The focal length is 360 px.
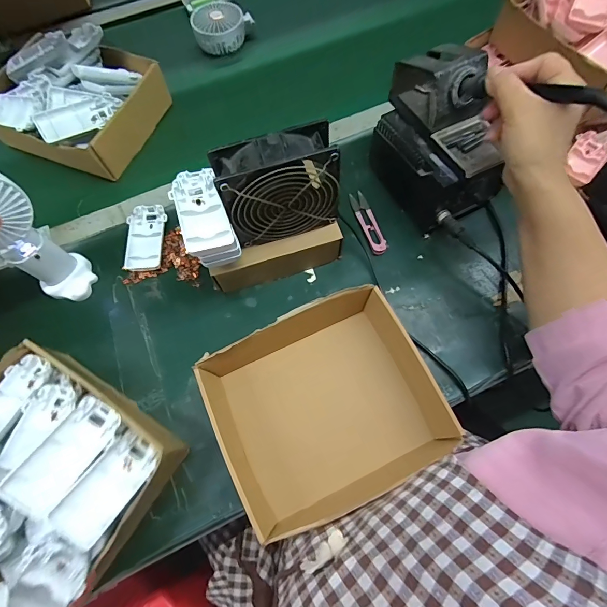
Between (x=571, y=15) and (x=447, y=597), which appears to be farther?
(x=571, y=15)

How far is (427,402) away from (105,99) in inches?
23.08

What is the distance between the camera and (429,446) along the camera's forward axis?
393 millimetres

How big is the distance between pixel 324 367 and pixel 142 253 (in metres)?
0.279

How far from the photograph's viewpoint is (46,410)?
1.161 feet

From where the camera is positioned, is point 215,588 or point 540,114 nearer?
point 540,114

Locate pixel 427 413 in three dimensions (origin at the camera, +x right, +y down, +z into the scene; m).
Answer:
(0.138, 0.122, 0.402)

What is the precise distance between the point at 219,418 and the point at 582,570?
1.068ft

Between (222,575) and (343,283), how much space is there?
40.1cm

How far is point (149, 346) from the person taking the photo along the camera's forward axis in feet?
1.448

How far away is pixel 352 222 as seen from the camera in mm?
497

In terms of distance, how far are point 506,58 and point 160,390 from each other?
0.696 metres

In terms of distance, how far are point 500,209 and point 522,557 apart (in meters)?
0.414

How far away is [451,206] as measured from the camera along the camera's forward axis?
1.508 ft

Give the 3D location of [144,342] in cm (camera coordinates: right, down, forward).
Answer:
(-19.5, 4.7, 44.3)

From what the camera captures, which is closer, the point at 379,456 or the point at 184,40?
the point at 379,456

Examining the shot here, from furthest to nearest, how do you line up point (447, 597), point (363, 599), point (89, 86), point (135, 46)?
point (135, 46) > point (89, 86) > point (363, 599) > point (447, 597)

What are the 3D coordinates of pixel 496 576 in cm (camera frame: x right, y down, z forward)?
(10.8, 15.2, 20.2)

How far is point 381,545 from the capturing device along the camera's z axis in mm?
257

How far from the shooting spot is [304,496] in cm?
38.7

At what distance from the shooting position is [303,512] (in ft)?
1.230

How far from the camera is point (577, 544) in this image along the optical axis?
207 millimetres

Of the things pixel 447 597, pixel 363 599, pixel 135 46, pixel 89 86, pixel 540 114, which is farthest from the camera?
pixel 135 46
